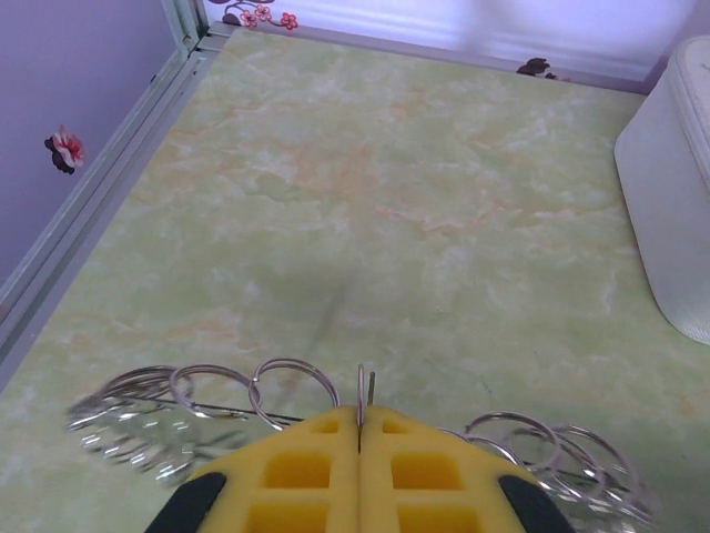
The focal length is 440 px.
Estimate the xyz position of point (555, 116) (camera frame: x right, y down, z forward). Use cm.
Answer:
(19.9, -14.9, 43.1)

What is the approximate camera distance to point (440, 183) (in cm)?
38.1

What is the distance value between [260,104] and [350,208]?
155mm

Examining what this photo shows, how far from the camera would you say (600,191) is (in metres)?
0.382

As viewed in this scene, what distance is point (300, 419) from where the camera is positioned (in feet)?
0.912

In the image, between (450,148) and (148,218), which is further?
(450,148)

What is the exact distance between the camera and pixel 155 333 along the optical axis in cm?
30.3

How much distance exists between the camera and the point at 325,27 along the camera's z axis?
0.502m

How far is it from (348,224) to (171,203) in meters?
0.149

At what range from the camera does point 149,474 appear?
0.846ft

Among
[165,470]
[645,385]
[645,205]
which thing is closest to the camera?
[165,470]

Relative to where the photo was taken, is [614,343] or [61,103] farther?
[61,103]

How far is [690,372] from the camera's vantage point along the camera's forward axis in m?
0.300

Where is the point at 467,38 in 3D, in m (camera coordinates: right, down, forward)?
(0.123, -0.249, 0.474)

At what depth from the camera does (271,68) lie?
0.457 metres

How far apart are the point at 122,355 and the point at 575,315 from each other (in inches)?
12.67

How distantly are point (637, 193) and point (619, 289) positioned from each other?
8.5 cm
